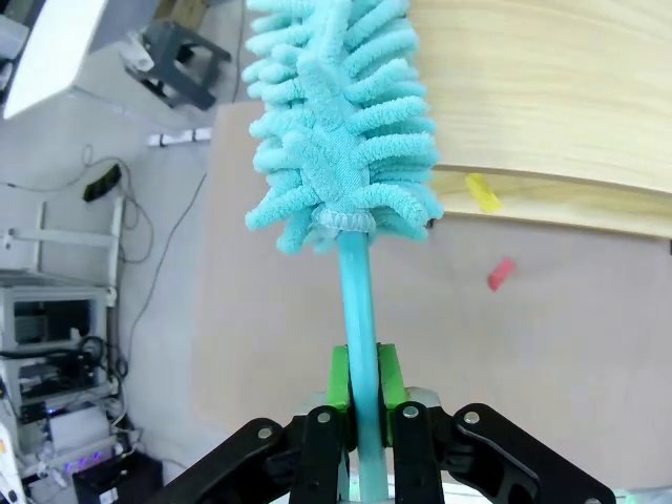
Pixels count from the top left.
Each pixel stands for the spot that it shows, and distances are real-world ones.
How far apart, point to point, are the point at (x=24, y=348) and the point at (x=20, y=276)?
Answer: 59 cm
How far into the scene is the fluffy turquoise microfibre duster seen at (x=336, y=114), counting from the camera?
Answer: 11 cm
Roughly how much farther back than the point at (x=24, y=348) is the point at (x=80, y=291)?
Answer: 37 cm
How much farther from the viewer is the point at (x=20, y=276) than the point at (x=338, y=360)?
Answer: 144 cm
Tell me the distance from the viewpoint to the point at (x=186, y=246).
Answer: 174 cm
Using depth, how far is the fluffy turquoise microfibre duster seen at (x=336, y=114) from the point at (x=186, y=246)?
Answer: 179 cm
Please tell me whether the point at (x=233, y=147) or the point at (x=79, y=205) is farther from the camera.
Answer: the point at (x=79, y=205)
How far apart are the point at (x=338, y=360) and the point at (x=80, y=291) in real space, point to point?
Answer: 196 cm
